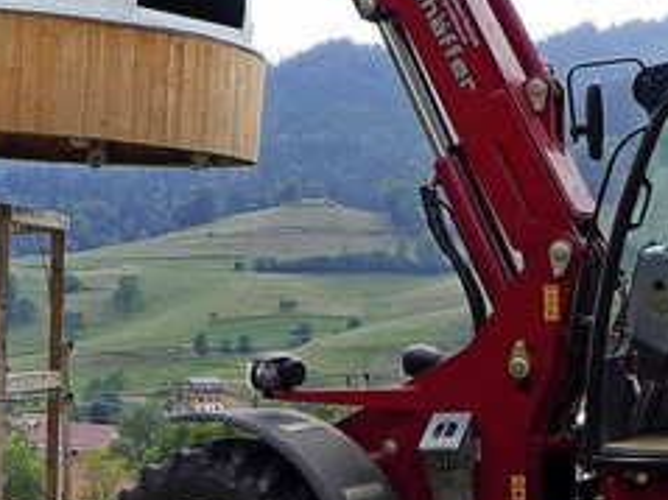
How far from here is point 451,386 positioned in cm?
814

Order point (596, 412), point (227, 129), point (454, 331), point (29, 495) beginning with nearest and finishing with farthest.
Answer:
point (596, 412) < point (227, 129) < point (29, 495) < point (454, 331)

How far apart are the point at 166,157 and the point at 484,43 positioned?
3638mm

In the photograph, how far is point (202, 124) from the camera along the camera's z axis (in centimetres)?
1091

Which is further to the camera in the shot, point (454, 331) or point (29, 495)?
point (454, 331)

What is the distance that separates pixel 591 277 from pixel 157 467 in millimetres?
2130

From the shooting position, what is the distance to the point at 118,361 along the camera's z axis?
77.7 metres

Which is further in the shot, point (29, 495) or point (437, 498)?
point (29, 495)

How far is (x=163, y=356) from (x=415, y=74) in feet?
223

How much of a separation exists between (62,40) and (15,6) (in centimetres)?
34

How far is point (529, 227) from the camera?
8128 millimetres

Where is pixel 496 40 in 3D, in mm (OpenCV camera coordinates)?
(778, -1010, 8462)

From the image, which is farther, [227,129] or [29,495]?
[29,495]

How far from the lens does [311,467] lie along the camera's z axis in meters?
7.69

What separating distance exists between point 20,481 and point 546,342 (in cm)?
2151

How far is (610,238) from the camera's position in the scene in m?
7.44

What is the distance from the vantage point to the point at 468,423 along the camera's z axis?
8.01 metres

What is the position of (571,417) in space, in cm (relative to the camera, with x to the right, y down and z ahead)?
(105, 74, 790)

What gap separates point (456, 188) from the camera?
27.5ft

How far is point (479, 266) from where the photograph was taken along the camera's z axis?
833 centimetres

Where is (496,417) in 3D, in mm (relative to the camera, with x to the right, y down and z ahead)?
(732, 759, 8043)

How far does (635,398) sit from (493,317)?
36.9 inches

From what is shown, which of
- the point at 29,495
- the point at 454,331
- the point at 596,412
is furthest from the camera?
the point at 454,331
